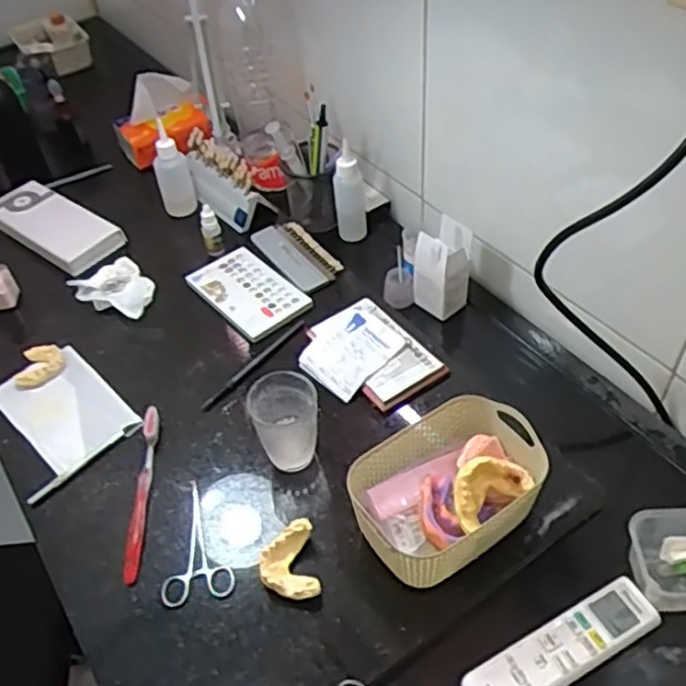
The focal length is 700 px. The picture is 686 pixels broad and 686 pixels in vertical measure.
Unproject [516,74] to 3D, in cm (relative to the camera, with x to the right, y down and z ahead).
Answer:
(25.1, -38.9, 101.1)

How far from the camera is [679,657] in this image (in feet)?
1.937

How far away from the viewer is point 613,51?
40.02 inches

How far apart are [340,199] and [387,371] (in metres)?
0.295

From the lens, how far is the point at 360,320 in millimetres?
826

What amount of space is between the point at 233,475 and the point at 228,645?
176 millimetres

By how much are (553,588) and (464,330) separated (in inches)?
14.38

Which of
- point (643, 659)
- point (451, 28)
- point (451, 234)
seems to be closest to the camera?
point (643, 659)

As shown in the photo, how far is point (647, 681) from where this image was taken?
579mm

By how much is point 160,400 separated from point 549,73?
72.9 cm

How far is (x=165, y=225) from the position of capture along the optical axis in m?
1.086

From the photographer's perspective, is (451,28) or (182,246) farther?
(182,246)

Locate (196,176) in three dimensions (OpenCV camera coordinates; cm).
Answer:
(-22.9, -26.0, 108.9)

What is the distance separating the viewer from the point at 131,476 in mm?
716

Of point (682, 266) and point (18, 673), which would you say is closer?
point (682, 266)

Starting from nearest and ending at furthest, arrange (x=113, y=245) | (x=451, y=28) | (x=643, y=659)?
(x=643, y=659)
(x=451, y=28)
(x=113, y=245)

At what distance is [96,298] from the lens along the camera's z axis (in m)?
0.918

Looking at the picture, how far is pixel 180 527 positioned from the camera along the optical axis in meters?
0.682

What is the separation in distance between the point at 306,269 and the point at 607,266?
1.298ft

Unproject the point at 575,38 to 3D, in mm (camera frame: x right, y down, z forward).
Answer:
(332, -436, 1000)

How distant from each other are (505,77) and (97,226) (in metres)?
0.631

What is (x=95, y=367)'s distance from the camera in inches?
33.45
